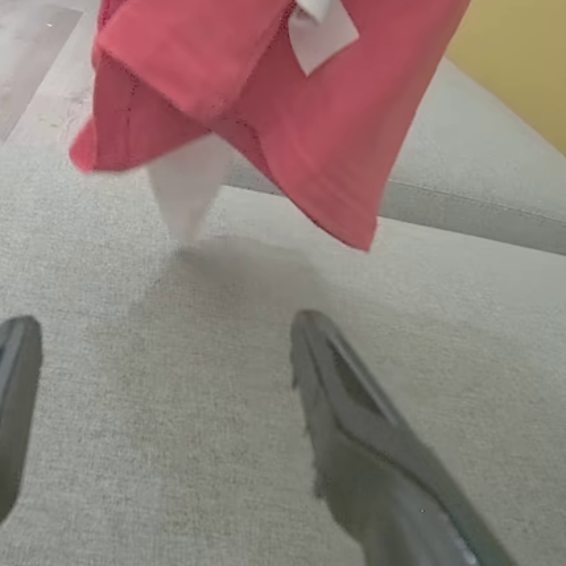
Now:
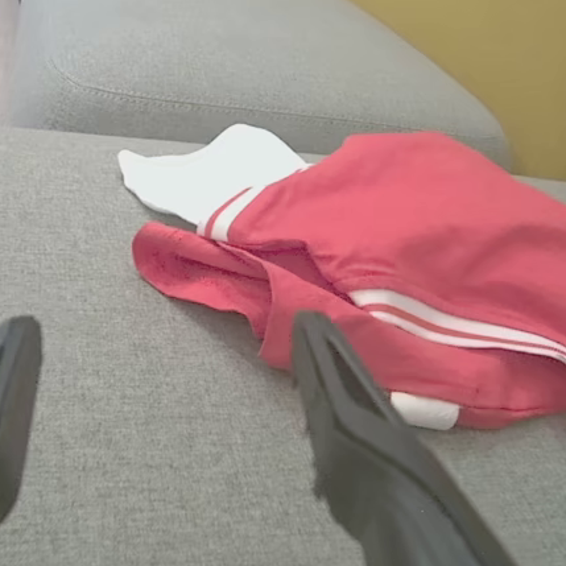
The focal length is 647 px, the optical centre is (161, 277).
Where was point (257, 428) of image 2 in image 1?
hidden
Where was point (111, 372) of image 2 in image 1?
[257, 403]
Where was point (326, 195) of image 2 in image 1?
moved
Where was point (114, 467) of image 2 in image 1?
[260, 485]
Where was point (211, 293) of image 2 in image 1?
hidden
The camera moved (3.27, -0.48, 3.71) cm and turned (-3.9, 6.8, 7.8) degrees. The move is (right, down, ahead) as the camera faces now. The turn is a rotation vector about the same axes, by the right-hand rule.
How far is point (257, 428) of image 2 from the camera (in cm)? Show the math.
Match in image 1: hidden, so can't triangulate
Estimated depth ≈ 23.6 cm
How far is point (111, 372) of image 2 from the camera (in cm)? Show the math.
Match in image 1: (257, 403)
Lens distortion: small
Corrected for the turn = (257, 403) rotated by (3.9, -6.8, -7.8) degrees = (192, 348)
Disparity in x = 192 - 111 = 81 px
Pixels from centre = 192 - 161 = 31 px
Depth = (focal length * move right - pixels from centre * move ahead) / disparity = (647 * 3.27 - 31 * 3.71) / 81 = (2115.69 - 115.01) / 81 = 2000.68 / 81 = 24.7 cm
